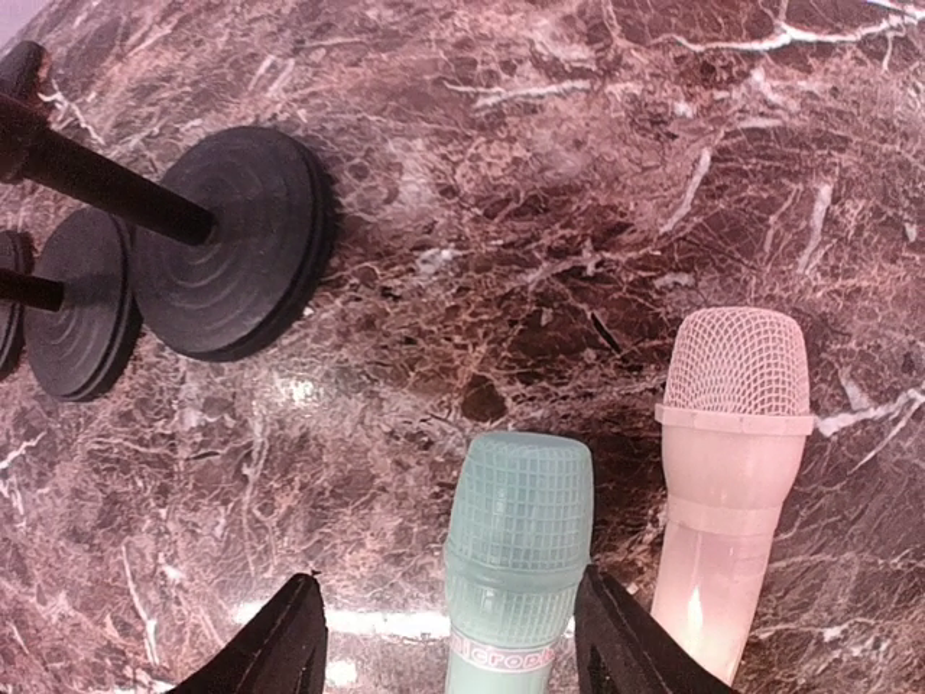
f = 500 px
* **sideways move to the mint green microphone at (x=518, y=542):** right 1.8 centimeters
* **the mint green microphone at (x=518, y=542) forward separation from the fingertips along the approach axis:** 2.7 centimeters
